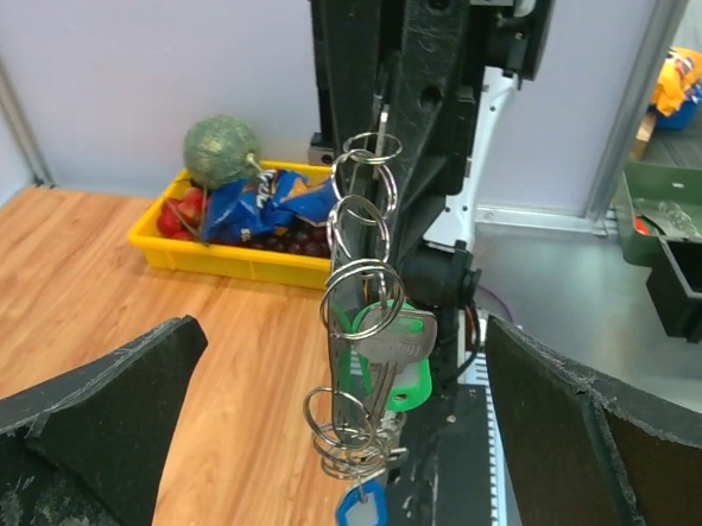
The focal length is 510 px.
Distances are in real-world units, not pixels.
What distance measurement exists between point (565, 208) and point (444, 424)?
47.3cm

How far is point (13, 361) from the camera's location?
0.623 m

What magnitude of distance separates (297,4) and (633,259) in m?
0.608

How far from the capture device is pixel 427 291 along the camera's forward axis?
0.556 metres

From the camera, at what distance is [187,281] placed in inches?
28.98

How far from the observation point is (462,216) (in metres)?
0.541

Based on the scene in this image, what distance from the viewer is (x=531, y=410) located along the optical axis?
0.376 feet

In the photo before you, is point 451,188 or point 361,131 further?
point 451,188

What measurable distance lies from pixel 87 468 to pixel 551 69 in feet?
2.552

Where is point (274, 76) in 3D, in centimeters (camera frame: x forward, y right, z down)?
(79.5, -11.8, -28.9)

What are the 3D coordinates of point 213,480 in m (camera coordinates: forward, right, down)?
(0.510, -0.139, 0.219)

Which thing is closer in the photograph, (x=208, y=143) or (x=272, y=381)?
(x=272, y=381)

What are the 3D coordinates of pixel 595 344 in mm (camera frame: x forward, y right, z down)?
(644, 306, 103)

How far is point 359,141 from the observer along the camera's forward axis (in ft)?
0.628

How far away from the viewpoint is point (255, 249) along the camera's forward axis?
2.281ft

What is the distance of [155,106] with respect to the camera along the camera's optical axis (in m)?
0.861

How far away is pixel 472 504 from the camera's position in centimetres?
48.9

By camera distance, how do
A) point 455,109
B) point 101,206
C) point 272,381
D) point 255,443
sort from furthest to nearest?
1. point 101,206
2. point 272,381
3. point 255,443
4. point 455,109

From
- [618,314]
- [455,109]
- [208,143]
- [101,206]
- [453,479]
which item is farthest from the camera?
[101,206]

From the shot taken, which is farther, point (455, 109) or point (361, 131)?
point (455, 109)

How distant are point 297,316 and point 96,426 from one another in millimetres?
597

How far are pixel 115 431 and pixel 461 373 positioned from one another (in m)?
0.545

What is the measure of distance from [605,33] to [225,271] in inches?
23.87
